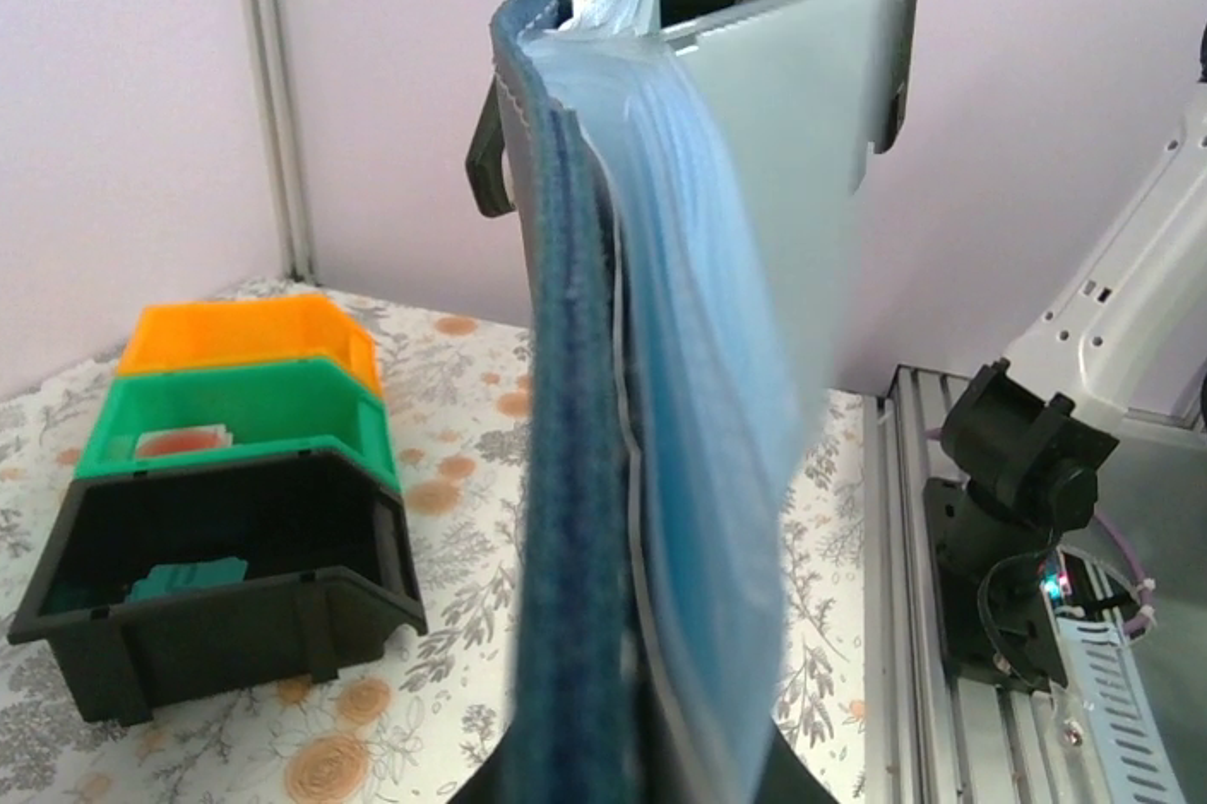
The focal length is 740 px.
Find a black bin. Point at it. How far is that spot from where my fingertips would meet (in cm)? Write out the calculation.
Where the fingertips would meet: at (645, 659), depth ≈ 9.5 cm
Black bin: at (298, 514), depth ≈ 47.1 cm
Ahead = object depth - fingertip depth = 47.1 - 9.5 = 37.6 cm
Right of the fingertips ≈ -21.4 cm
Down from the fingertips ≈ 4.4 cm
Total distance = sqrt(ahead^2 + right^2 + down^2) = sqrt(37.6^2 + (-21.4)^2 + 4.4^2) = 43.5 cm
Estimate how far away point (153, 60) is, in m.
0.675
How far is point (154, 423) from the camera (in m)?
0.526
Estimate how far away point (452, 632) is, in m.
0.447
